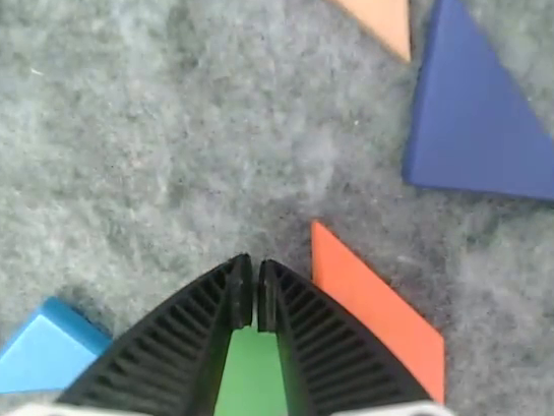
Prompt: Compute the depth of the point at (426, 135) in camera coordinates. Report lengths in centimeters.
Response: 11.4

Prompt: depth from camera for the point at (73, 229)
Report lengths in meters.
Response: 0.127

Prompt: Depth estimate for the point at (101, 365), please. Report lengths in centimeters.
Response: 8.6

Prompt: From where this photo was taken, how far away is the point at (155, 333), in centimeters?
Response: 9.6

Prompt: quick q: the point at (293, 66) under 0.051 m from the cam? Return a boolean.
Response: False

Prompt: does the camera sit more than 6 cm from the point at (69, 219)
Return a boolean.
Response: True

